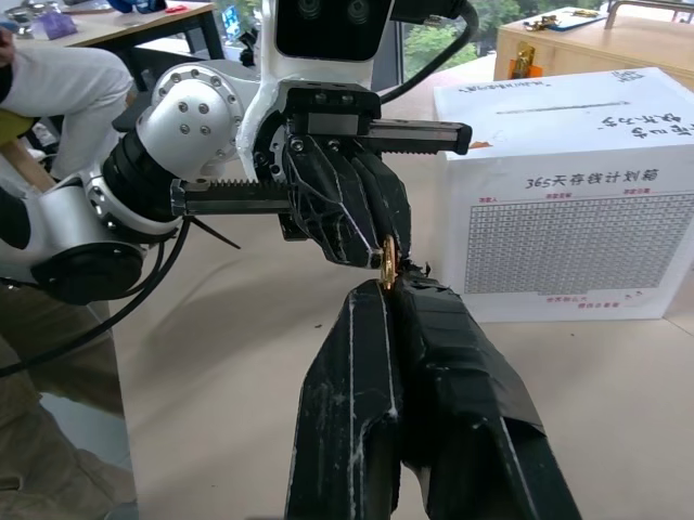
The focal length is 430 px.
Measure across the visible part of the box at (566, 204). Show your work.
Physical span ≈ 18.2 cm
Edges: (564, 76), (568, 319)
Span in pixels = √((568 − 564)² + (319 − 76)²) = 243 px
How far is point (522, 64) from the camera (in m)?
0.485
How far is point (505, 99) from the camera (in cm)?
30.6
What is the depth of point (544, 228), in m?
0.277
